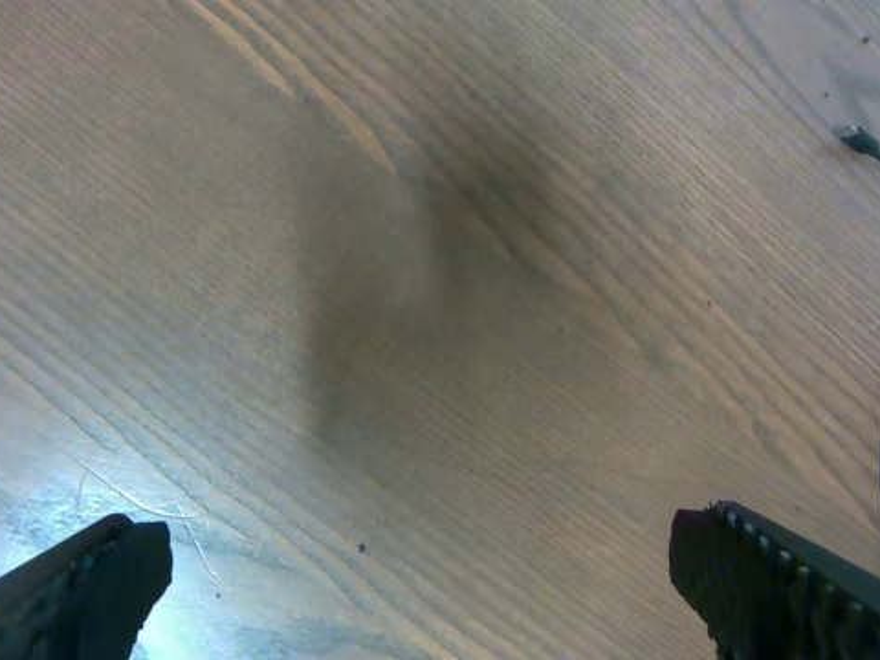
* **side offset from the gripper to the small plug:** 28.1 centimeters to the right
* **the small plug camera depth:** 37.9 centimeters
* **Wrist-cam up/down from the gripper axis toward the small plug:** Up
